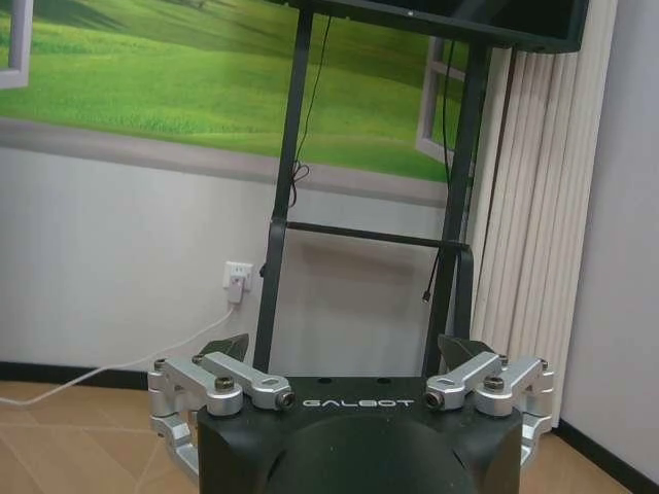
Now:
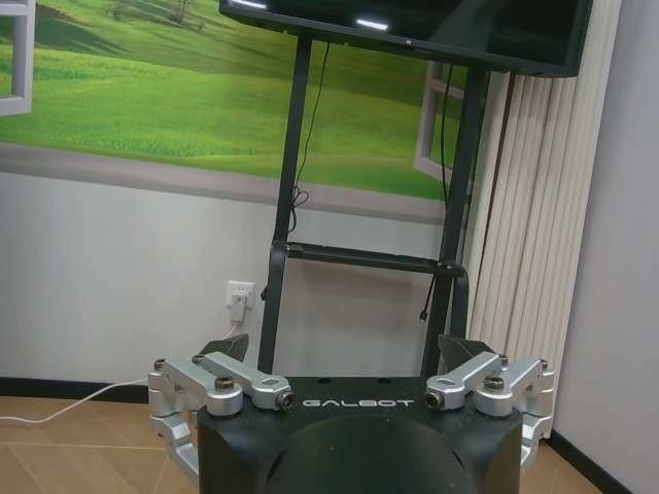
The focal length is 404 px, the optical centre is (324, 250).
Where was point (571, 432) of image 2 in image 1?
[580, 421]
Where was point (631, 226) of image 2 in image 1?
[637, 204]
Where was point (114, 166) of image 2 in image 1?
[111, 142]
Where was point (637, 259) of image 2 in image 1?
[645, 237]
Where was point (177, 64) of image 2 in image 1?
[177, 41]
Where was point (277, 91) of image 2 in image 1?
[277, 69]
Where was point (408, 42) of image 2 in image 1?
[410, 14]
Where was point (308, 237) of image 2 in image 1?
[308, 217]
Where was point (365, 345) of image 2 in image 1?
[365, 331]
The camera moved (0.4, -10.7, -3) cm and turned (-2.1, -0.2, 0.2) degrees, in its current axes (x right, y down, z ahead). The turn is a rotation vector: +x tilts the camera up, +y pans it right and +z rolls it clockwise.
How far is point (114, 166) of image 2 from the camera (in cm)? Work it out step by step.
Same point in image 1: (111, 142)
Lens distortion: small
With the camera's turn undone = (111, 142) rotated by (2.1, 0.2, -0.2) degrees = (110, 127)
Shift in y = 127 - 166 = -39 px
Pixels from centre = 127 - 250 = -123 px
Depth = (focal length * move down - pixels from centre * move ahead) / shift = (404 * (-10.7) - (-123) * (-3)) / (-39) = (-4322.8 - 369) / (-39) = -4691.8 / (-39) = 120.3 cm
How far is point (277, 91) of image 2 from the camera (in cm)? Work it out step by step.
Same point in image 1: (277, 69)
Lens distortion: small
With the camera's turn undone = (277, 69) rotated by (2.1, 0.2, -0.2) degrees = (277, 51)
Shift in y = 51 - 91 = -40 px
Pixels from centre = 51 - 250 = -199 px
Depth = (focal length * move down - pixels from centre * move ahead) / shift = (404 * (-10.7) - (-199) * (-3)) / (-40) = (-4322.8 - 597) / (-40) = -4919.8 / (-40) = 123.0 cm
